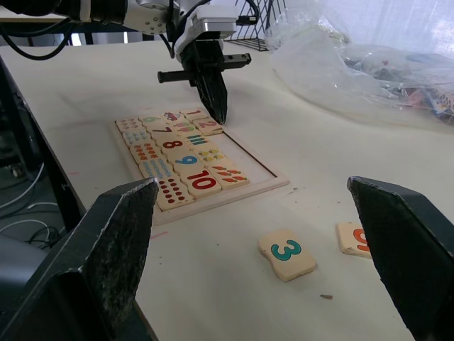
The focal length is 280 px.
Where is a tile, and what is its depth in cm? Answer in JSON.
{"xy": [291, 261], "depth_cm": 18.3}
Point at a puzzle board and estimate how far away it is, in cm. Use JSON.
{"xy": [213, 170], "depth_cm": 26.5}
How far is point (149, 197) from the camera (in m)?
0.093
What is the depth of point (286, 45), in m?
0.522
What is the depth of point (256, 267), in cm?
18.2
